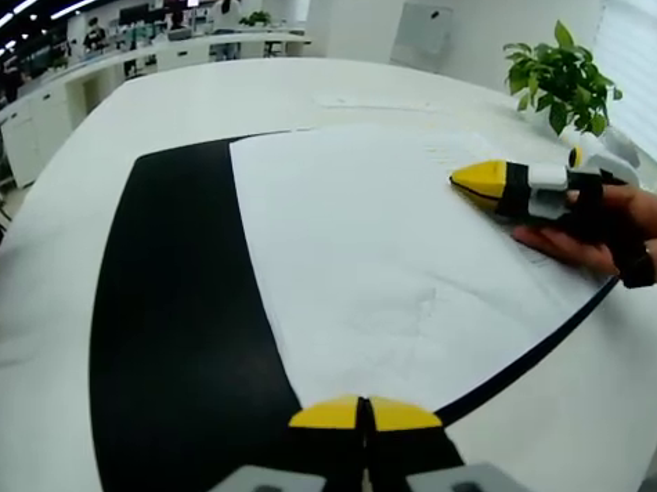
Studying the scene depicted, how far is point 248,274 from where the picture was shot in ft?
0.550

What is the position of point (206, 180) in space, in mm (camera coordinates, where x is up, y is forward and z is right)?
(58, 238, -108)

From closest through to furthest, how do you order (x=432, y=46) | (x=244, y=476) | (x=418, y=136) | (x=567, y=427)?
(x=244, y=476) < (x=567, y=427) < (x=418, y=136) < (x=432, y=46)

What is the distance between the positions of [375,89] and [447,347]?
0.586 meters

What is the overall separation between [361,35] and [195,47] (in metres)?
1.566

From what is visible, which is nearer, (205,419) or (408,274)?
(205,419)

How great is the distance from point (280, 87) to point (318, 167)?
13.41 inches

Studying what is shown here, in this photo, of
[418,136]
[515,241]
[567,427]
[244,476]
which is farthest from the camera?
[418,136]

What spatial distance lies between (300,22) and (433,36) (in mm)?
3412

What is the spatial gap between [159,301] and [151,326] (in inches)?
0.66

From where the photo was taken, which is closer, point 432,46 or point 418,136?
point 418,136

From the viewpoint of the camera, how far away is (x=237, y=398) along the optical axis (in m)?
0.115

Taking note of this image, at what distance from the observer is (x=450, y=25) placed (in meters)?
2.242

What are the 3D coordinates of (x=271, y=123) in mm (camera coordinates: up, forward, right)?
(156, 345, -75)

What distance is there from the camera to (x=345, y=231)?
0.198 m

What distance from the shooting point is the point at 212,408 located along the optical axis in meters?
0.109

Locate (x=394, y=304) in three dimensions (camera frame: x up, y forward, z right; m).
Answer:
(-0.033, 0.156, 0.037)

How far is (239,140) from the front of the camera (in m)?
0.302

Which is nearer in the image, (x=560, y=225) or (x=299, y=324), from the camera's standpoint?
(x=299, y=324)

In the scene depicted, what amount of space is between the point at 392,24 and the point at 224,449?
327.4 centimetres

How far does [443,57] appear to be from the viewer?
2.508 meters

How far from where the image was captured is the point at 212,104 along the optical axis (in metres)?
0.404

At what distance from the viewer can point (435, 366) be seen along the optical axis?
0.423ft
